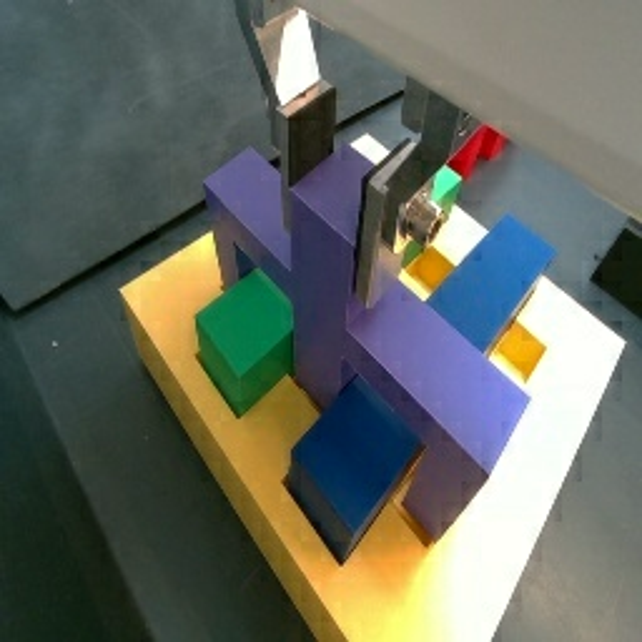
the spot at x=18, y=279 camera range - 28 cm
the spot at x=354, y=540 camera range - 16 cm
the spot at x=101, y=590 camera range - 18 cm
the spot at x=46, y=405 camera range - 25 cm
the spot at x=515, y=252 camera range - 25 cm
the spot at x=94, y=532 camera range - 21 cm
